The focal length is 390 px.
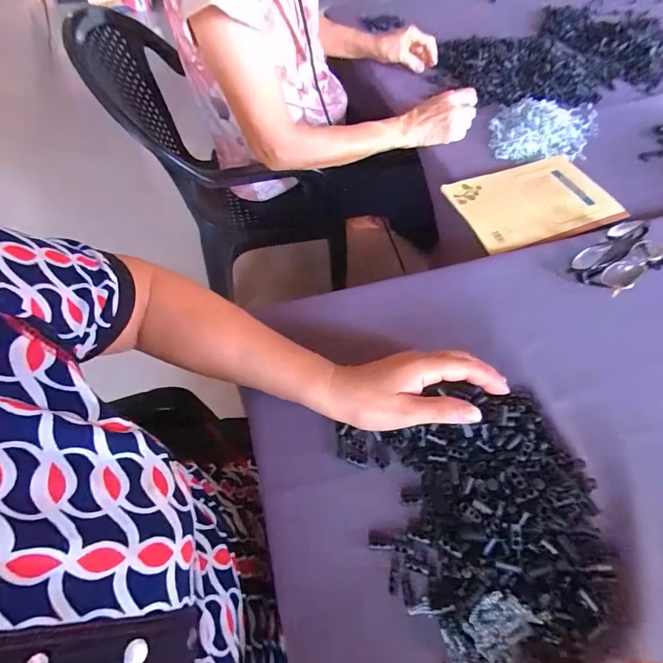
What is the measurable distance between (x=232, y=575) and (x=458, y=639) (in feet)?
0.571

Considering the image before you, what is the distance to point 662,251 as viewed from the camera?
1.589ft

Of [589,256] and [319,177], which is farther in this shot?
[319,177]

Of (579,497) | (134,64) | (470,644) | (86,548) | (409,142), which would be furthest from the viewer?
(134,64)

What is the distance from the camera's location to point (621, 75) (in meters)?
0.766

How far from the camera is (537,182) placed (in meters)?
0.574

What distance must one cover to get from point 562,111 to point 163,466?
2.677 feet

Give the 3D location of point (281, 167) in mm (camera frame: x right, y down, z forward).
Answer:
(-78, -255, 591)

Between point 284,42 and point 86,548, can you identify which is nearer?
point 86,548

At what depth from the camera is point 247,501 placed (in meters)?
0.413

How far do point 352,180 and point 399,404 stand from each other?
1.795ft

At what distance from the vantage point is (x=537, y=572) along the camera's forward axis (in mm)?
307

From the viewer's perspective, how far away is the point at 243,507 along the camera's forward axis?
0.407m

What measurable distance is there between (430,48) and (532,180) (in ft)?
1.320

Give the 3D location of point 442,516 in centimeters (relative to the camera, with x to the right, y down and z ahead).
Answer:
(9.2, 15.2, 33.3)

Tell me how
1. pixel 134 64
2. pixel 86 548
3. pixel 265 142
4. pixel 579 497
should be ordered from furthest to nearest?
pixel 134 64
pixel 265 142
pixel 579 497
pixel 86 548

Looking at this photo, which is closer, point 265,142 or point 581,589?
point 581,589

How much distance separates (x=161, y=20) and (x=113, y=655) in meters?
2.642

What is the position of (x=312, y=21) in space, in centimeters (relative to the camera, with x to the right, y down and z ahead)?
(-3.2, -50.3, 60.5)

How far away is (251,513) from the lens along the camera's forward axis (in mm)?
407

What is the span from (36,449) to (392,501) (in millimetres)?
266

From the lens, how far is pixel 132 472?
227 mm

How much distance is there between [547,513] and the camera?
1.054 feet
